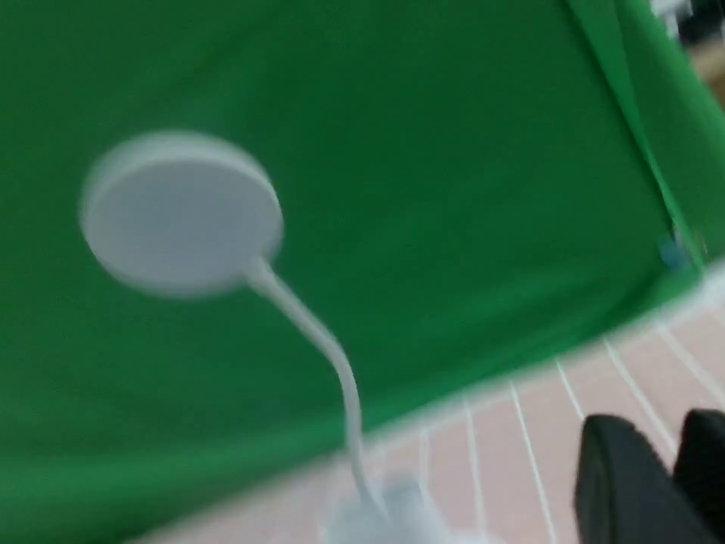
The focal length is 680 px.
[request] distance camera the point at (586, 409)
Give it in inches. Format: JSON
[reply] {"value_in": 21.2}
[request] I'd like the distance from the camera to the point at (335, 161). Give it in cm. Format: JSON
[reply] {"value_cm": 45.8}
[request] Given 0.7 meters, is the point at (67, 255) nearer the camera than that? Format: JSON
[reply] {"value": true}
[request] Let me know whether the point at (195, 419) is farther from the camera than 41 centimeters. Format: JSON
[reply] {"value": true}
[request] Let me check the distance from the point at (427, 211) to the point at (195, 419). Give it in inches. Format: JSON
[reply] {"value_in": 9.9}
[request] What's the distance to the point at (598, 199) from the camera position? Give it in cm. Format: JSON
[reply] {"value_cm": 54.9}
